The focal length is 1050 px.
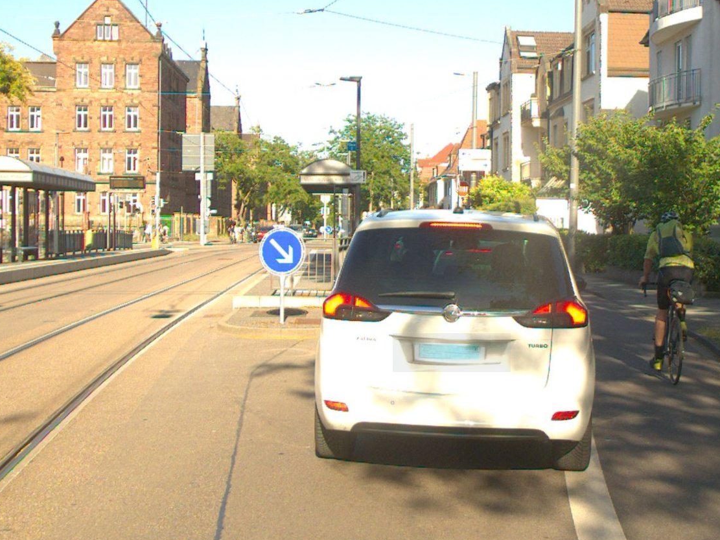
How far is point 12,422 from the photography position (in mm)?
8401

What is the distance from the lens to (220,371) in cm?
1116

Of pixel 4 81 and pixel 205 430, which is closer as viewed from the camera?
pixel 205 430

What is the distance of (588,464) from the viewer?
22.0 feet

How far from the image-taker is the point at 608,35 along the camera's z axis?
161 feet

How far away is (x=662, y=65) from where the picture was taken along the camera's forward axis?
38.9m

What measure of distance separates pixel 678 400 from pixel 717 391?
82cm

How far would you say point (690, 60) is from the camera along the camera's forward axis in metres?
35.7

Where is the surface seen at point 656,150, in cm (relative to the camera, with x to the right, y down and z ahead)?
(823, -314, 2861)

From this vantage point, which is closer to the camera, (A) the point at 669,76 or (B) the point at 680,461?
(B) the point at 680,461

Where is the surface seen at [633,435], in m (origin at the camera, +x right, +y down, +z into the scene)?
(2.12, 1.22, 8.08)

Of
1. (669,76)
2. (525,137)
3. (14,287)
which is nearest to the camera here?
(14,287)

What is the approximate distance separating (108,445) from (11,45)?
2098 inches

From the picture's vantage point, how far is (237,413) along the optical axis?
862cm

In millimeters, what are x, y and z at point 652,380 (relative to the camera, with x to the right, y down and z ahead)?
(3128, 1134, 11131)

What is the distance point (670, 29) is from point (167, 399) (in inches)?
1242

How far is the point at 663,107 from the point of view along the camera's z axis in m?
36.5

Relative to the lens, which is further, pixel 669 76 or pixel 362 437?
pixel 669 76

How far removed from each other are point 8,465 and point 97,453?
0.56 metres

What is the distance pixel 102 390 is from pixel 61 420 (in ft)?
4.26

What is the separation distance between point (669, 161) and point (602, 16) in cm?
2152

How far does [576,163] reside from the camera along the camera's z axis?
34284 mm

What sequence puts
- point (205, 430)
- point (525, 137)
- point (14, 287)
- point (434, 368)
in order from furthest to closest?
point (525, 137), point (14, 287), point (205, 430), point (434, 368)
